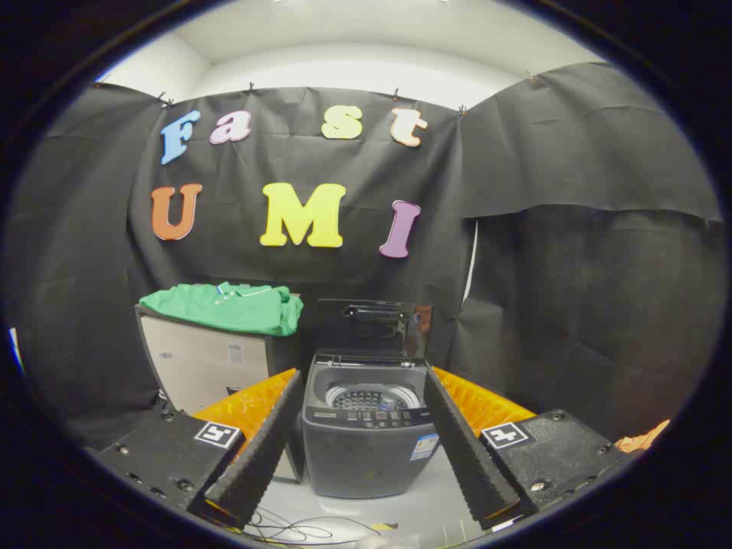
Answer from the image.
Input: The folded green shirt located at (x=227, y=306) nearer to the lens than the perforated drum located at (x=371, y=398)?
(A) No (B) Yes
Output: (B)
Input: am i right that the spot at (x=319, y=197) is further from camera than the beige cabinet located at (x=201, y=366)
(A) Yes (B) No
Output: (A)
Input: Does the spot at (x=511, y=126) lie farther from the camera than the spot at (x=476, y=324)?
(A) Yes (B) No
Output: (B)
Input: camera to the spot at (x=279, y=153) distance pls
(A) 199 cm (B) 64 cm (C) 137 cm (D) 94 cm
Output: (D)
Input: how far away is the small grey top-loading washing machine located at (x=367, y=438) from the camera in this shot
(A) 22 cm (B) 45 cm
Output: (B)
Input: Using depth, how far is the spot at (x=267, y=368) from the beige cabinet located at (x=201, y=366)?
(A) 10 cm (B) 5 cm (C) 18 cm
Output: (C)
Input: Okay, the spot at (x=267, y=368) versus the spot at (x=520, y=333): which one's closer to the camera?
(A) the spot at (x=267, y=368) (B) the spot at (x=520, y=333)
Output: (A)
